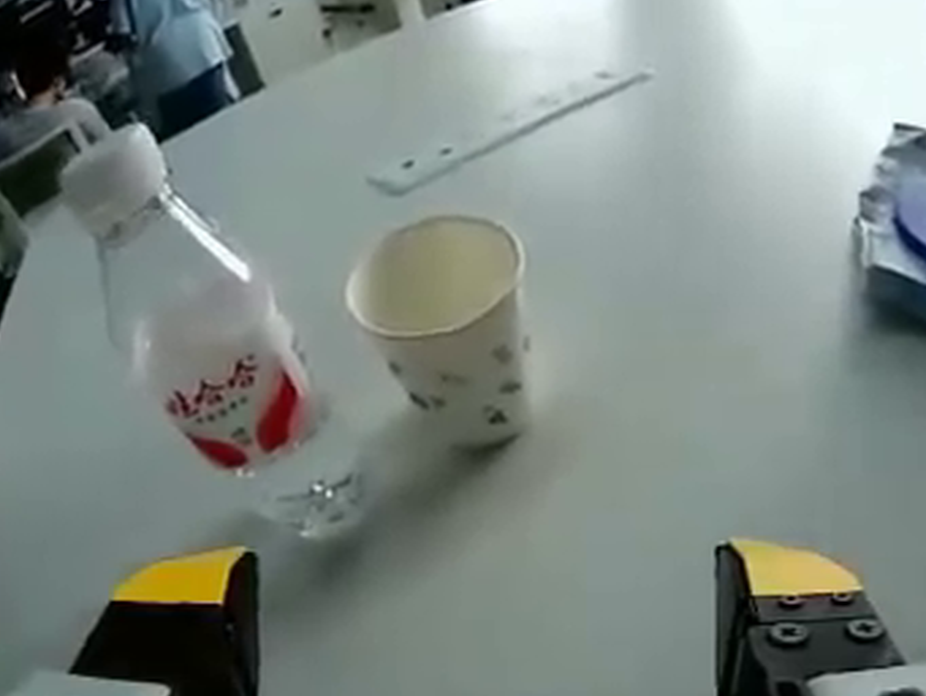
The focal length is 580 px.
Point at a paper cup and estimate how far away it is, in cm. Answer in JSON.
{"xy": [433, 294], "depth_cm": 24.2}
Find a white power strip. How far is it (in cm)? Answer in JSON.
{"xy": [571, 93], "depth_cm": 52.1}
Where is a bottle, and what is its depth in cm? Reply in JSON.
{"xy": [199, 324], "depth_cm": 15.6}
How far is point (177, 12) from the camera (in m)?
2.009
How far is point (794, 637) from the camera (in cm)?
6.7
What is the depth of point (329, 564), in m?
0.220
